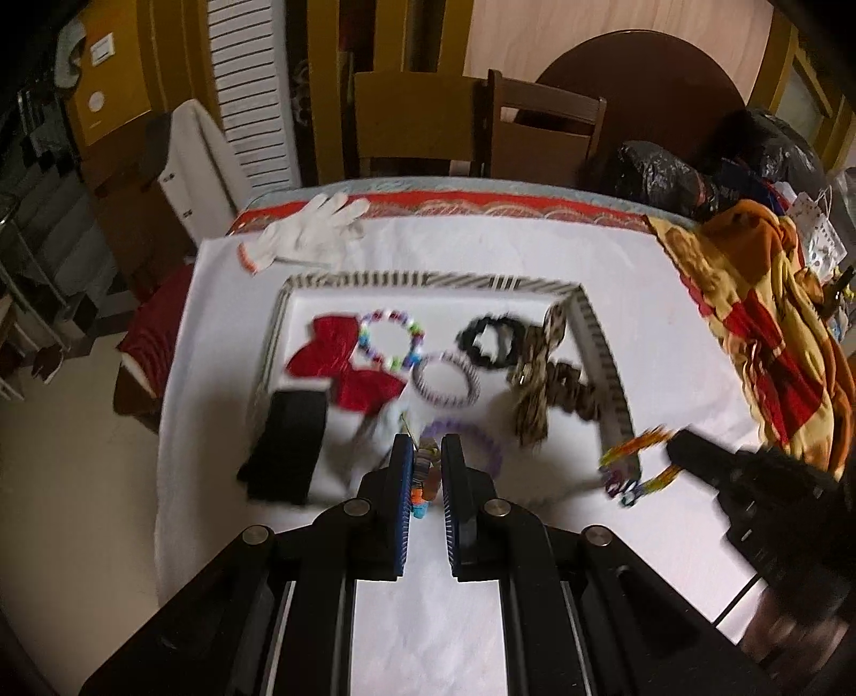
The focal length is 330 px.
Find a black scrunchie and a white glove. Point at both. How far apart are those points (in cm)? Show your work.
Black scrunchie: at (476, 327), depth ≈ 33.8 cm
White glove: at (313, 235), depth ≈ 39.4 cm
Gap across the image ≈ 24.0 cm
Depth gap = 39.4 - 33.8 = 5.6 cm
Straight-line distance = √(gap across the image² + depth gap²) = √(24.0² + 5.6²) = 24.6 cm
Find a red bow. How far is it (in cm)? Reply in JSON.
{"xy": [364, 390], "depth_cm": 27.7}
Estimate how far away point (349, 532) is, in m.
0.07
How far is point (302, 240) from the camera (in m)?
0.39
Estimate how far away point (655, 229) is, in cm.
51.2
